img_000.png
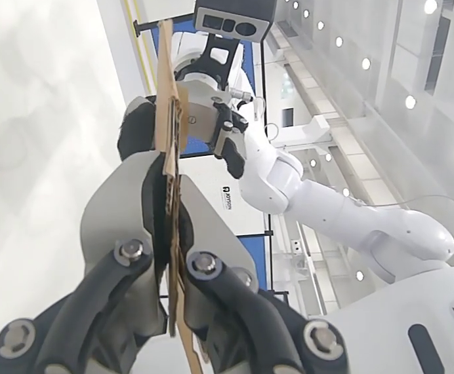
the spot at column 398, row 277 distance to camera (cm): 60
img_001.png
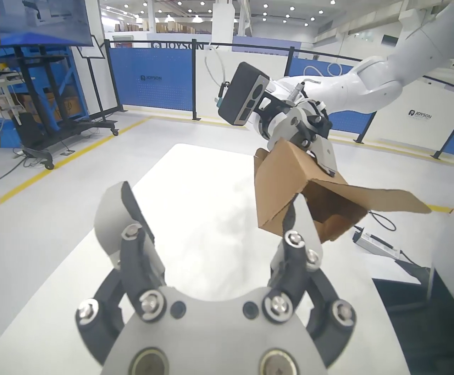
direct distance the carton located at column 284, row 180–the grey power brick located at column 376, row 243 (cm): 139
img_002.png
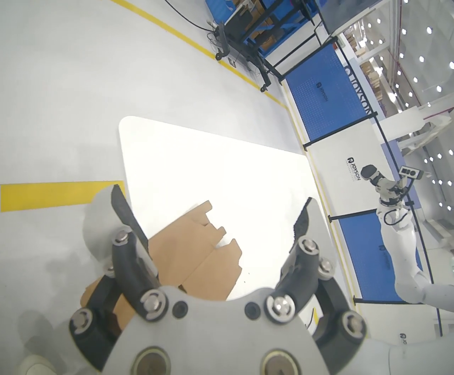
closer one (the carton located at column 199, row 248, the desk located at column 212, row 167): carton
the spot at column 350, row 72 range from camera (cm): 273
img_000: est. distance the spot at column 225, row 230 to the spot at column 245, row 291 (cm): 3
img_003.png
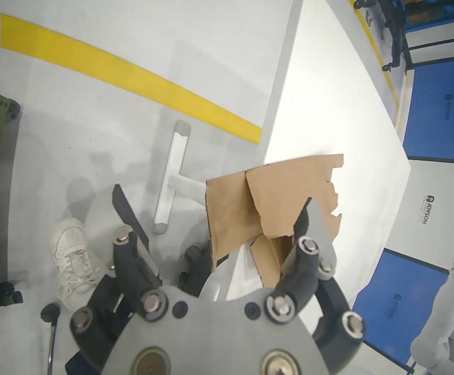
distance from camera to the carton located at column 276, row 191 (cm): 18
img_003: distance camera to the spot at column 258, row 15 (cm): 82
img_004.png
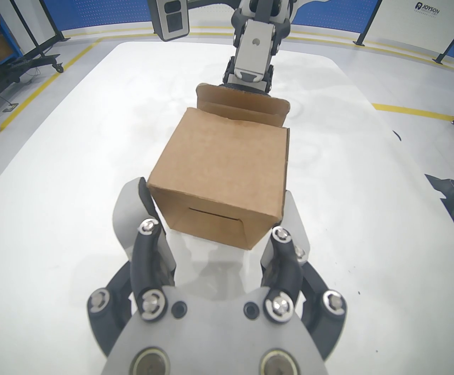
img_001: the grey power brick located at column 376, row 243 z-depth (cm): 107
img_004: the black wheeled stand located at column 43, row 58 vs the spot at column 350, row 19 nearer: black wheeled stand located at column 43, row 58
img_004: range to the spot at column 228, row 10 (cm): 208
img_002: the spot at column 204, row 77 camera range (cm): 161
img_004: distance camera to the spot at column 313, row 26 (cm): 223
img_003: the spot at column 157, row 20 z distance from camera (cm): 60
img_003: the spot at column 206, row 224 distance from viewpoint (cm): 91
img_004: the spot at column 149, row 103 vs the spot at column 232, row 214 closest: spot at column 232, row 214
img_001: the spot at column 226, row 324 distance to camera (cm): 5
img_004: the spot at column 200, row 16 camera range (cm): 215
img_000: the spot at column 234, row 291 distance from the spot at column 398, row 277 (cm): 61
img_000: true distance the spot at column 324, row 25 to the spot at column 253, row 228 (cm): 485
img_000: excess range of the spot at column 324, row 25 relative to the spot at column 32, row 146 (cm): 635
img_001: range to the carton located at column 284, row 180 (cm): 18
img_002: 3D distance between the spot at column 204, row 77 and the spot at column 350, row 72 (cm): 281
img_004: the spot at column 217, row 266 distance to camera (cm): 15
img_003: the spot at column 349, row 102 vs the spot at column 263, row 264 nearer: spot at column 263, row 264
